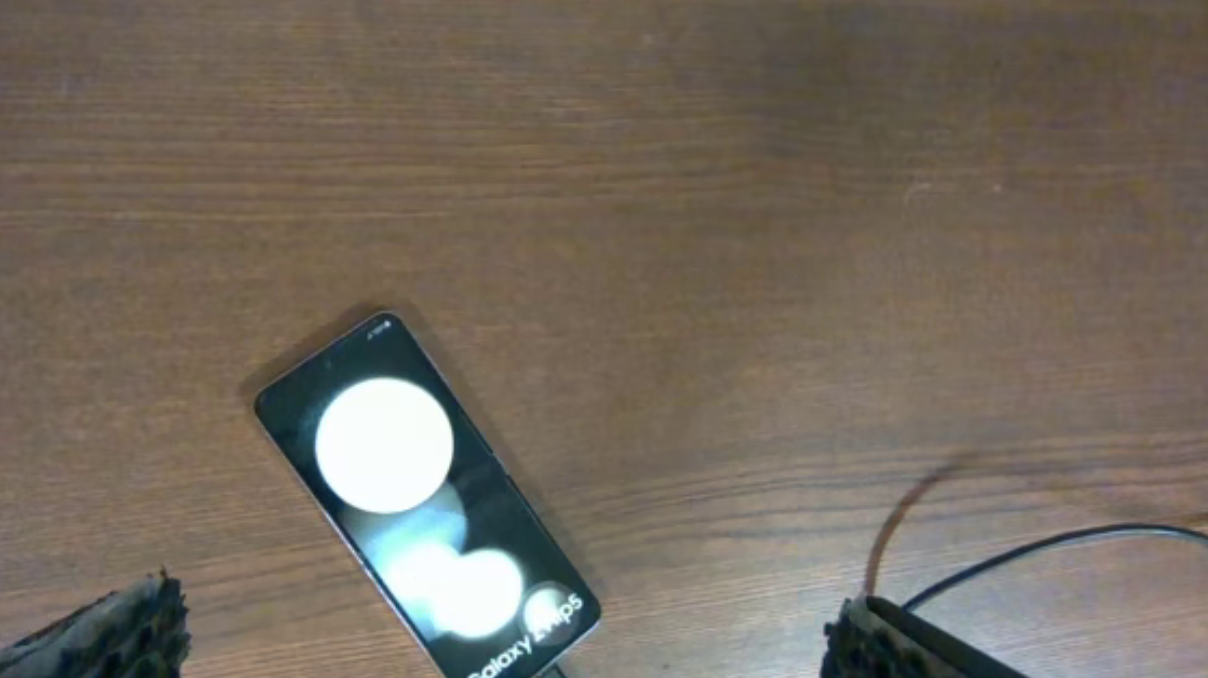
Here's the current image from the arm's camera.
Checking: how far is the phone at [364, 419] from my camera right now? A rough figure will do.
29 centimetres
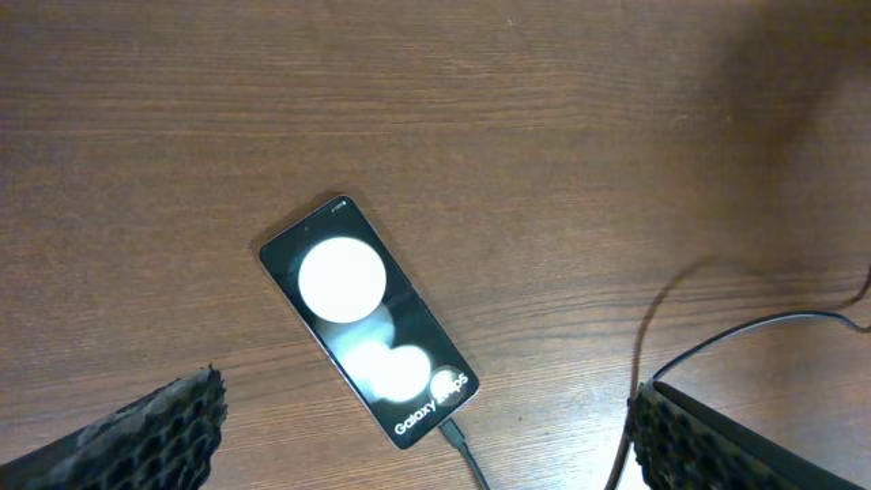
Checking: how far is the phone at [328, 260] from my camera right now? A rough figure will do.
29 centimetres
